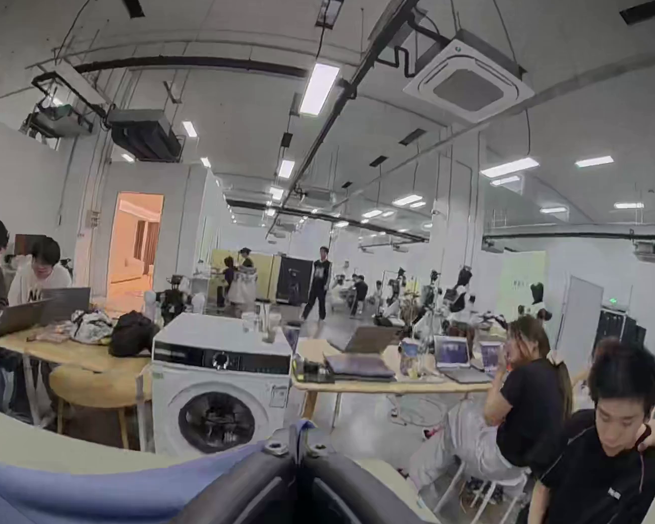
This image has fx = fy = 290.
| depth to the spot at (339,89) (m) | 3.9 |
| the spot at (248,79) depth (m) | 5.1 |
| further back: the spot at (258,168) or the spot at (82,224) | spot at (258,168) |
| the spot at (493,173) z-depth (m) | 4.4 |
